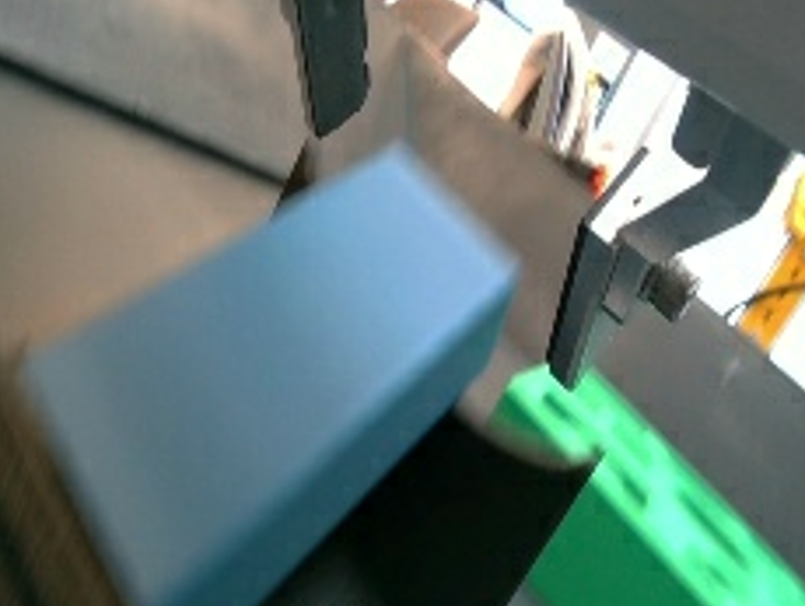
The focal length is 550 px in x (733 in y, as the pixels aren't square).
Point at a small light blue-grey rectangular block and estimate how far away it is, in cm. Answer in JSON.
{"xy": [208, 432], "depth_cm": 10.0}
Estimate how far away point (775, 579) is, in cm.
33.7
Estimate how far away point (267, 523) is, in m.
0.098
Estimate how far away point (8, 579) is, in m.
0.100
